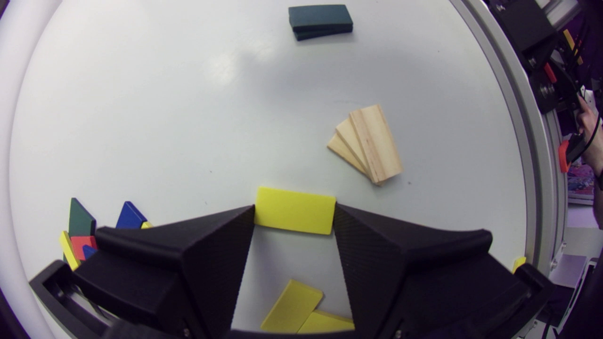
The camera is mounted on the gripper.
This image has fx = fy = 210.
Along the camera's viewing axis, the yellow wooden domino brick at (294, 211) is 11.1cm out.
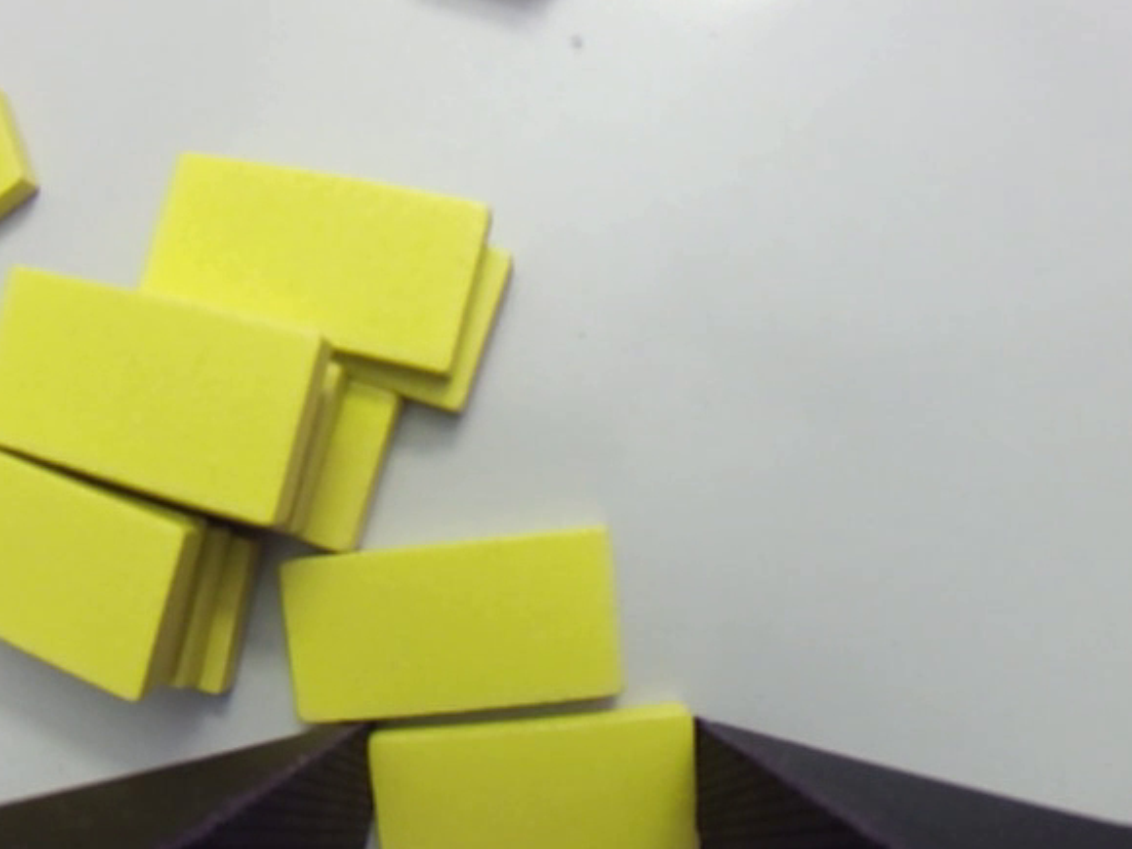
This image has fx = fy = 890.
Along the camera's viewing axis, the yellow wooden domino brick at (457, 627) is 10.9cm out.
